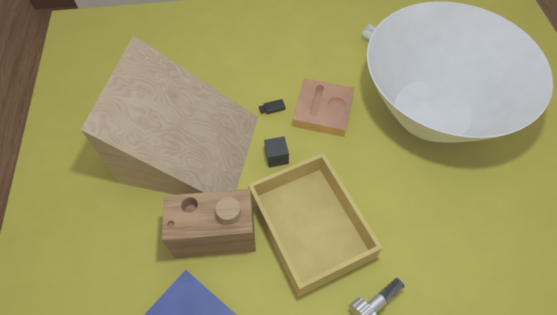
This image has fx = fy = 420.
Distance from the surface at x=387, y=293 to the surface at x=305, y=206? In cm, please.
16

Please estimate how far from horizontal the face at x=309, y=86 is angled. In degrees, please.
0

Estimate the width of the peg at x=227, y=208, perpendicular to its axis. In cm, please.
3

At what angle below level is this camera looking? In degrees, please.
60

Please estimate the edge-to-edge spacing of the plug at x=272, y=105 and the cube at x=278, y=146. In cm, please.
6

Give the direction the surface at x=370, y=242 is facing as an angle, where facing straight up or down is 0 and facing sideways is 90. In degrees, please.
89

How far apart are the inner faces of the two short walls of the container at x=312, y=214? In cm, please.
14

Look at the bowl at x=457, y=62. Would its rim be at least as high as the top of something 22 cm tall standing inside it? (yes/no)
No

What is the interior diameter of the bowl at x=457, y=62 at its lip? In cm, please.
25

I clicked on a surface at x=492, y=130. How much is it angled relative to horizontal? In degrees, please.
59

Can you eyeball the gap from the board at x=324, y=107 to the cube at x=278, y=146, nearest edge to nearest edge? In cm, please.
4

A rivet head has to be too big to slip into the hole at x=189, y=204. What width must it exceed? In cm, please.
2

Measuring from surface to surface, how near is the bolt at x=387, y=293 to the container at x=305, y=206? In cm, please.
3

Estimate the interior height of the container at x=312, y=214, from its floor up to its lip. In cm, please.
4

